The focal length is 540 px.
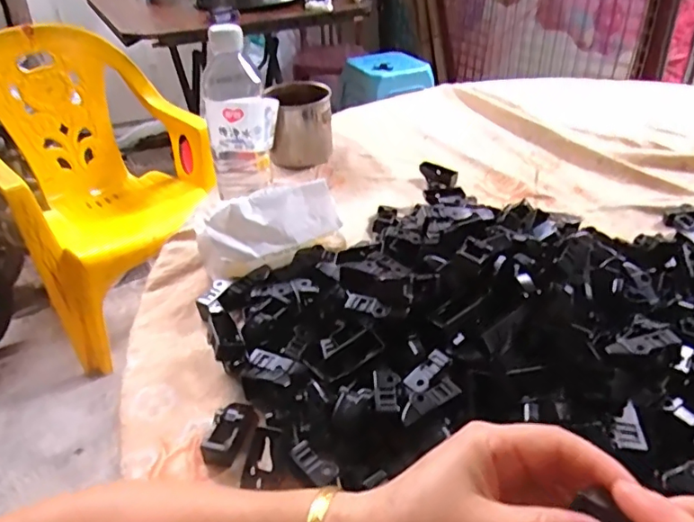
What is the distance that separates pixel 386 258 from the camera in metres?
0.453

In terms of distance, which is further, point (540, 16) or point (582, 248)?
point (540, 16)

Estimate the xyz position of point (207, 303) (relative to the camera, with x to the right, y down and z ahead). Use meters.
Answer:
(-0.125, 0.038, 0.480)

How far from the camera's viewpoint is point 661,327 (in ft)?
1.304

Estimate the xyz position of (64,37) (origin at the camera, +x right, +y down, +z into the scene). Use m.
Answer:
(-0.730, -0.576, 1.385)

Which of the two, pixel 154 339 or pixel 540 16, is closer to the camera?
pixel 154 339

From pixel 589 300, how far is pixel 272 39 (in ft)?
6.770

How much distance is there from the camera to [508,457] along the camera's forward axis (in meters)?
0.251

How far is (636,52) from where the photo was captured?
2.144 metres

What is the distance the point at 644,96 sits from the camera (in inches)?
42.22

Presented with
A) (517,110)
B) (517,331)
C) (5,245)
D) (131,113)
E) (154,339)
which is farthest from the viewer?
(131,113)

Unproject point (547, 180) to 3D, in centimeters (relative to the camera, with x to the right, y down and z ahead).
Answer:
(25.6, -10.3, 68.8)

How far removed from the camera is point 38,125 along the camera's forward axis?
56.64 inches

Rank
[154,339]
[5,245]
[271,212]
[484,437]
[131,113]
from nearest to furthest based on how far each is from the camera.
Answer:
1. [484,437]
2. [154,339]
3. [271,212]
4. [5,245]
5. [131,113]

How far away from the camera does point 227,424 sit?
0.385 m

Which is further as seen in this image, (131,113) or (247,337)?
(131,113)

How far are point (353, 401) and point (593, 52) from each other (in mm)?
2432

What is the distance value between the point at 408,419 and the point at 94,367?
1.321 metres

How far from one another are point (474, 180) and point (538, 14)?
2.198 metres

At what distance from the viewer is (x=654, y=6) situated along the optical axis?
2068 millimetres

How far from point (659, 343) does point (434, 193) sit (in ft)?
1.037

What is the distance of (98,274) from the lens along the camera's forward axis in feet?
4.325

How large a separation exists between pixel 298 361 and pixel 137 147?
235.4cm
